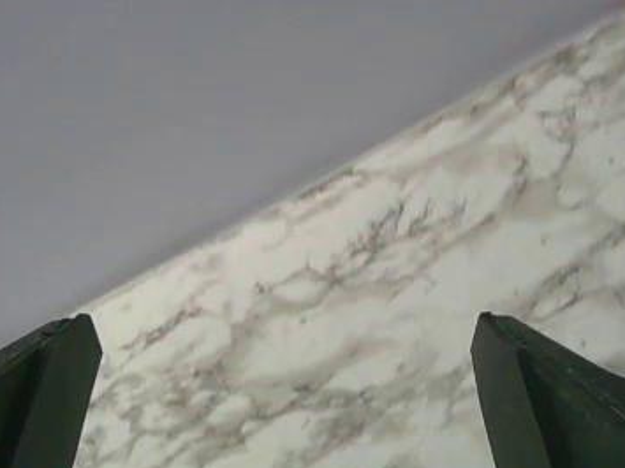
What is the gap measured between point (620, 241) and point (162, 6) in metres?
0.362

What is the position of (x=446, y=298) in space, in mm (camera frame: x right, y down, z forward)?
(96, 46, 495)

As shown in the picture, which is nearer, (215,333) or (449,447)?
(449,447)

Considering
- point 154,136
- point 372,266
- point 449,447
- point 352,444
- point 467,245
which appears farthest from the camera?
point 154,136

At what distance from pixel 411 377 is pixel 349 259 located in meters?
0.127

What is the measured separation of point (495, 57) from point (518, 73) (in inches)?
0.92

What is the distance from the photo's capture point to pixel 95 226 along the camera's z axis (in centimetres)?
67.2

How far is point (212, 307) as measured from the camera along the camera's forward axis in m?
0.629

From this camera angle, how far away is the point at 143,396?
0.614 m

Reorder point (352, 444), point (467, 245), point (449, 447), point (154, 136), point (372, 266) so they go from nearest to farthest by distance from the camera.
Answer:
point (449, 447) → point (352, 444) → point (467, 245) → point (372, 266) → point (154, 136)

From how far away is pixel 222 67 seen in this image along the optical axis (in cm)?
55.9

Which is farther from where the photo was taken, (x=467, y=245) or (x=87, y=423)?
(x=87, y=423)

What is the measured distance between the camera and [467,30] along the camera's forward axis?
0.558 metres

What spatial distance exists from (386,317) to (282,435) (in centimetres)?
11.6

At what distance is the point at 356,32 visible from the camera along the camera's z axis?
1.798 ft

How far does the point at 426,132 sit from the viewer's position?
601 mm

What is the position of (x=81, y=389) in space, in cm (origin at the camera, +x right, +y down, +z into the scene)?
(-4.7, 3.2, 14.1)

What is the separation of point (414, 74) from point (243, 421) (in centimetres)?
31.6

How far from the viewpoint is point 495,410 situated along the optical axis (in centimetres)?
13.5

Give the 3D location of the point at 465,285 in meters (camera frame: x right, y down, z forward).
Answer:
(0.109, 0.037, 0.491)

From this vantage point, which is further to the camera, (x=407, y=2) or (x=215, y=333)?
(x=215, y=333)

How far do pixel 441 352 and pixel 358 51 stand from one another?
9.88 inches

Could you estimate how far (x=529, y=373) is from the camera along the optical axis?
0.113m
